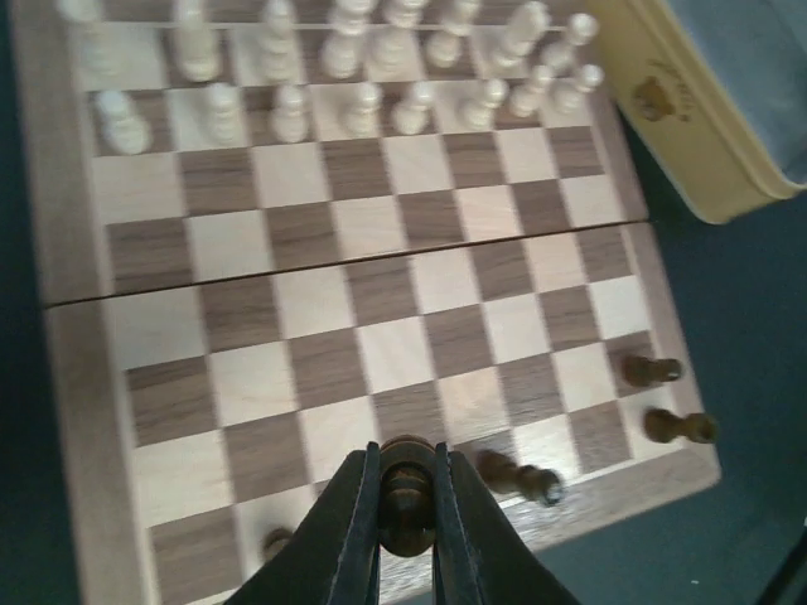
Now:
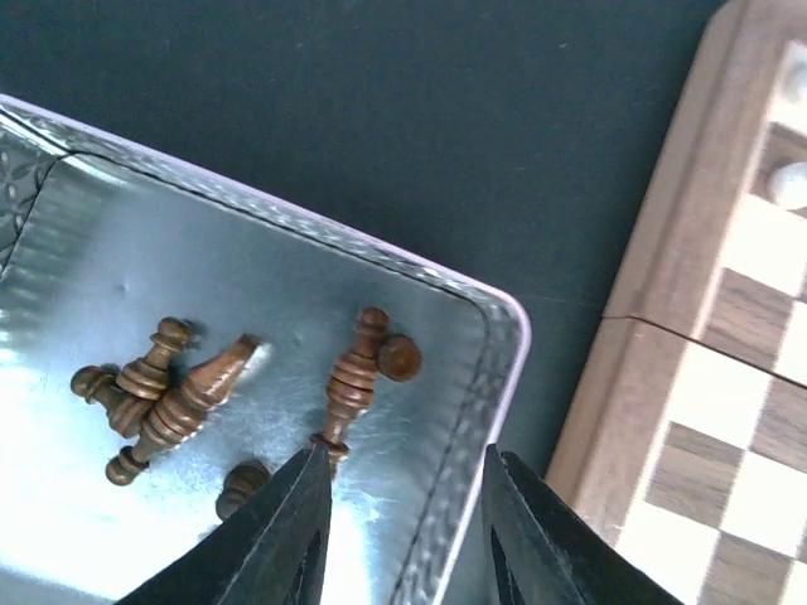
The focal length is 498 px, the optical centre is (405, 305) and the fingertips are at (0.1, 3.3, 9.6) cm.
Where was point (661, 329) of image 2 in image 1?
[69, 304]
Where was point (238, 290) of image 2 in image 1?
out of view
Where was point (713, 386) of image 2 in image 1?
[147, 322]
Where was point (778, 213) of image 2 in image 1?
[131, 160]
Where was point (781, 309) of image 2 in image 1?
[176, 231]
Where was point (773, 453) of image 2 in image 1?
[232, 343]
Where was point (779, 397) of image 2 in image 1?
[214, 298]
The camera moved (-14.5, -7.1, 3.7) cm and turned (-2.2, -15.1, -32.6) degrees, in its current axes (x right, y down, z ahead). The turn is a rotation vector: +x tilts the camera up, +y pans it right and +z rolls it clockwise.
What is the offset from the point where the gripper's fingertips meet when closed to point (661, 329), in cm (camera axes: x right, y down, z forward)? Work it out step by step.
Match in image 1: (69, 304)
Lens distortion: small
Without the rotation = (69, 304) rotated by (2.2, 15.1, 32.6) degrees = (277, 160)
Parallax in x = 277 - 661 = -384 px
Pixels from centre = 277 - 405 = -128 px
Depth = (focal length · move right - pixels from centre · move ahead) / parallax = (498 · (-14.5) - (-128) · 3.7) / (-384) = (-7221 - (-473.6)) / (-384) = -6747.4 / (-384) = 17.6 cm
Right of the camera = (x - centre x) · depth / focal length = (661 - 405) · 17.6 / 498 = 9.0 cm
Down from the camera = (y - centre y) · depth / focal length = (329 - 305) · 17.6 / 498 = 0.8 cm
Offset = (right, down, depth) - fingertips = (9.0, 0.8, 17.6) - (0.1, 3.3, 9.6) = (8.9, -2.5, 8.0) cm
Between the fingers? no
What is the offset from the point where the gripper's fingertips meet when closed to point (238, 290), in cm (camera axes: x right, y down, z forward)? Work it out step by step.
Match in image 1: out of view, so can't triangulate
Depth by eye ≈ 18.3 cm
Right of the camera = (x - centre x) · depth / focal length = (238 - 405) · 18.3 / 498 = -6.1 cm
Down from the camera = (y - centre y) · depth / focal length = (290 - 305) · 18.3 / 498 = -0.6 cm
Offset = (right, down, depth) - fingertips = (-6.1, -0.6, 18.3) - (0.1, 3.3, 9.6) = (-6.2, -3.9, 8.7) cm
Between the fingers? no
